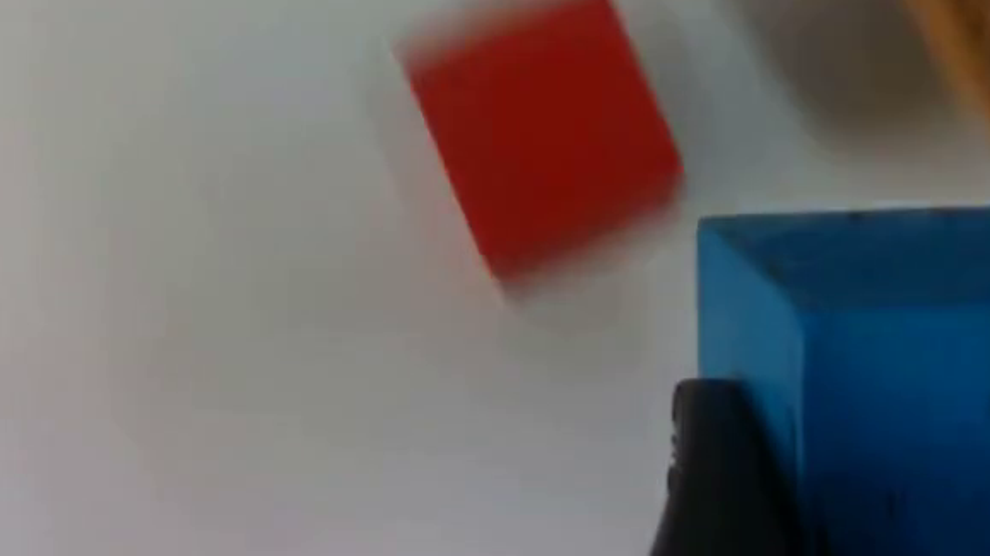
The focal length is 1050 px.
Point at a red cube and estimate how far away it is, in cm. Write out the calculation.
Position in the image: (544, 132)
Endpoints: (444, 170), (647, 80)
Size in pixels = √((647 − 444)² + (170 − 80)²) = 222 px
True size ≈ 4.6 cm
Depth = focal length × true size / size in pixels = 1050 × 4.6 / 222 = 21.8 cm
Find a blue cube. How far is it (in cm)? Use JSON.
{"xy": [924, 370], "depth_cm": 9.2}
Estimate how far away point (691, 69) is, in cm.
26.9
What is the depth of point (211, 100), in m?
0.273
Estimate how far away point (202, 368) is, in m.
0.264
